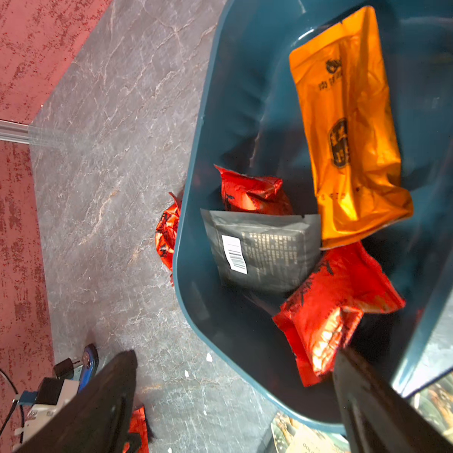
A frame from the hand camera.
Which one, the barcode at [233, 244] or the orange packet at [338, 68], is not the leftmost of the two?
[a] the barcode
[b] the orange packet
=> b
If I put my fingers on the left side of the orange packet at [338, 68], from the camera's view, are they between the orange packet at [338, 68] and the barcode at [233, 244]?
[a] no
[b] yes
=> b
